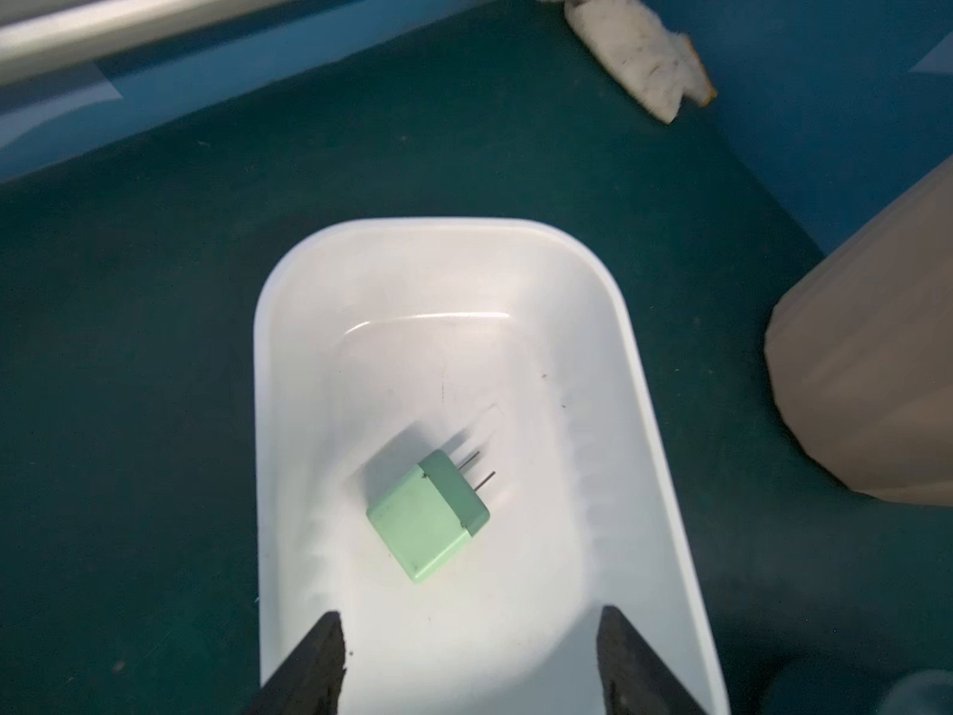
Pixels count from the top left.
From the lens, the white box is about 15.0 cm away.
In camera coordinates, the green plug has a depth of 18.1 cm.
The estimated width of the green plug is 4.4 cm.
